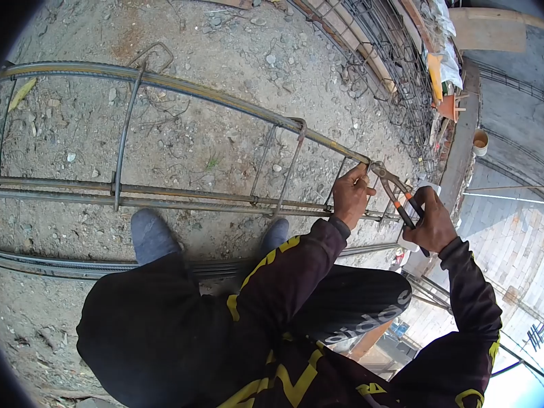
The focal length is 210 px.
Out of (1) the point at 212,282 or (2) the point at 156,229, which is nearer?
(2) the point at 156,229

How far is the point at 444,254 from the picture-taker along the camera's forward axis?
0.267 meters

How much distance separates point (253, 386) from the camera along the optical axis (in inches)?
5.59

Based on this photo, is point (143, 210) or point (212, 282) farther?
point (212, 282)

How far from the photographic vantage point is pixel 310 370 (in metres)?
0.184

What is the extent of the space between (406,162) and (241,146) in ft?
3.863

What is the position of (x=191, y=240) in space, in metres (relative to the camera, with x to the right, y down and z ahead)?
(-0.204, 0.089, 0.493)

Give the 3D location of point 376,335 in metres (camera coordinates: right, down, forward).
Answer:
(1.326, 1.710, 2.062)

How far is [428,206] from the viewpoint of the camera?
0.977ft

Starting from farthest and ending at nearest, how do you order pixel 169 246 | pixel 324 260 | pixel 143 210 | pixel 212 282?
1. pixel 212 282
2. pixel 169 246
3. pixel 143 210
4. pixel 324 260

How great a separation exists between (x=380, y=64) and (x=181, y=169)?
2.540ft

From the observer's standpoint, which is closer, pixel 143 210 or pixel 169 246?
pixel 143 210

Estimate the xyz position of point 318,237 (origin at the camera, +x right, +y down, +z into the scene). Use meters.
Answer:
(0.076, 0.054, 0.333)

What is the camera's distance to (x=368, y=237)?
45.72 inches

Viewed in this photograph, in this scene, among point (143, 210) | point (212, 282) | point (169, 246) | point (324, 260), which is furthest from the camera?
point (212, 282)

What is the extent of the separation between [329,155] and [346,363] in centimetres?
66.1

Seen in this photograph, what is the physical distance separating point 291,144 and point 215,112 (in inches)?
10.02

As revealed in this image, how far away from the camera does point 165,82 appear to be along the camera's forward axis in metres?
0.155

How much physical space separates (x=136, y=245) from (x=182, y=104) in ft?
1.041

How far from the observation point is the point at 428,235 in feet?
0.952

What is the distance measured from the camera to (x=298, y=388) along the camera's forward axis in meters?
0.156

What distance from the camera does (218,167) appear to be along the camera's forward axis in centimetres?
48.8

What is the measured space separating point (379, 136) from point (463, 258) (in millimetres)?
798
